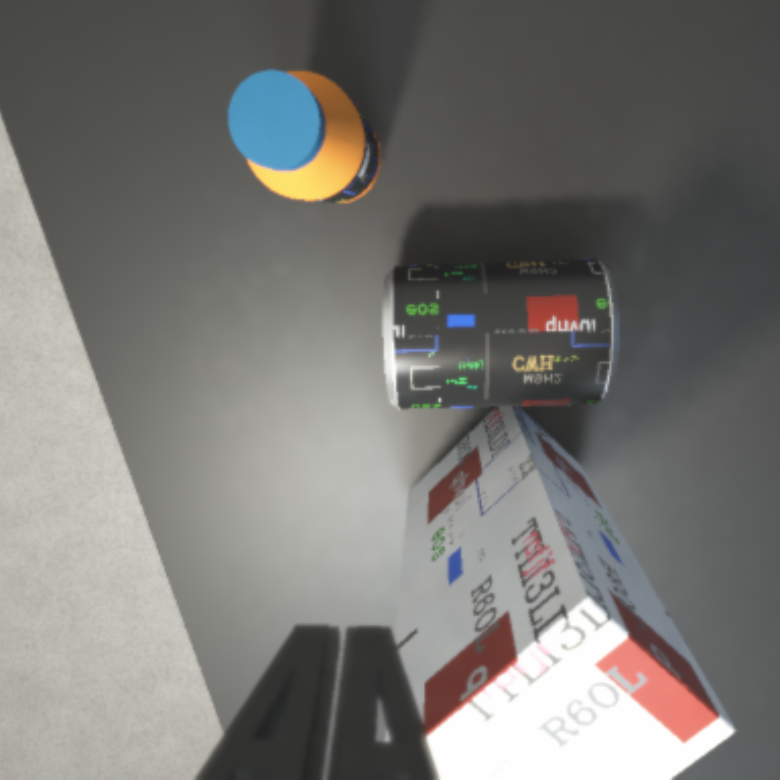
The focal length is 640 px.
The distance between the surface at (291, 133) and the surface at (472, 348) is 12.8 cm.
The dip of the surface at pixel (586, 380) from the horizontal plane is 29 deg.
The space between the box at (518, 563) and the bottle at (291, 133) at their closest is 14.1 cm.
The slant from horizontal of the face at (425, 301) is 38 deg.
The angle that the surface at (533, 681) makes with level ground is 0 deg.
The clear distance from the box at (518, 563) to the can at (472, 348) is 0.7 cm.
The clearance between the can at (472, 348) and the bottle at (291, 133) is 4.0 cm.
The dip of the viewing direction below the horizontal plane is 74 deg.
